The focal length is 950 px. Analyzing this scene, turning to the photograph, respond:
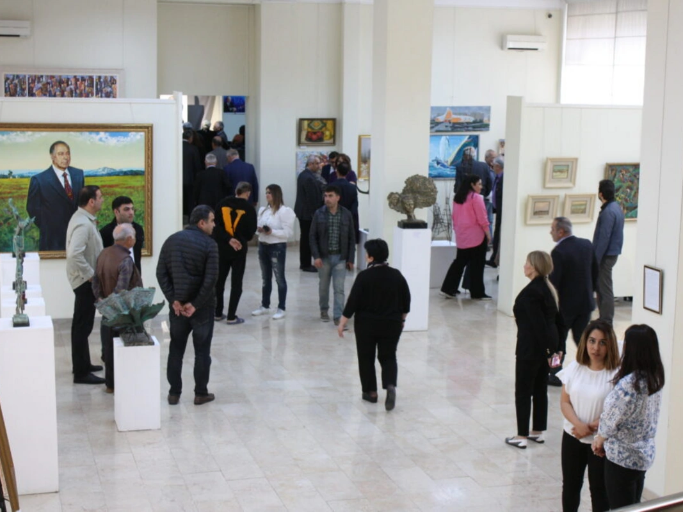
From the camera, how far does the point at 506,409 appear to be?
8.54m

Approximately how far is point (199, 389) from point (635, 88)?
12344mm

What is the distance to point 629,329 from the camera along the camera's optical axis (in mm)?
4959

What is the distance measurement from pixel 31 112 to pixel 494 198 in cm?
804

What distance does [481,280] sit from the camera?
1328cm

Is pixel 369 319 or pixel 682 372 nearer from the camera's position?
pixel 682 372

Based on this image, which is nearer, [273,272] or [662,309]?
[662,309]

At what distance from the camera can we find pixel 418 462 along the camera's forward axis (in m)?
7.23

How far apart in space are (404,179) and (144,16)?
7684 mm

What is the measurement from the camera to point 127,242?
822 centimetres

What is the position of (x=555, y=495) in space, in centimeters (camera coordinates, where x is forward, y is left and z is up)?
(668, -151, -169)

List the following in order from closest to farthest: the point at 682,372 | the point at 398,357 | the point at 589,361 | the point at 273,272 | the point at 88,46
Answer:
the point at 589,361
the point at 682,372
the point at 398,357
the point at 273,272
the point at 88,46

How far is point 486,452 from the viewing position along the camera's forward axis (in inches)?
294

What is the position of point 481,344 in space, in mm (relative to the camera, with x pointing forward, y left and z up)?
(10876, -1604, -1012)

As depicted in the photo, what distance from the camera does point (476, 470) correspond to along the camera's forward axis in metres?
7.09

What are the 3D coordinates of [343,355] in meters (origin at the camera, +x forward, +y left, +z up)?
(10.24, -0.02, -1.08)

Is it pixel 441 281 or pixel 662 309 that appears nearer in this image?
pixel 662 309

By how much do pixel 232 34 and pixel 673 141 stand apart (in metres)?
13.6

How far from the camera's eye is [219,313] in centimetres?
1186

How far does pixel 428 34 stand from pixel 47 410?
273 inches

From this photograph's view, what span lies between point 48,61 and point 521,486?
12810 millimetres

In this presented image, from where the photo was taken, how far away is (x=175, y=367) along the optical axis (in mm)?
8397

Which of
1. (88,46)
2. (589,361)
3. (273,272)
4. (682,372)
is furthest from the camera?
(88,46)
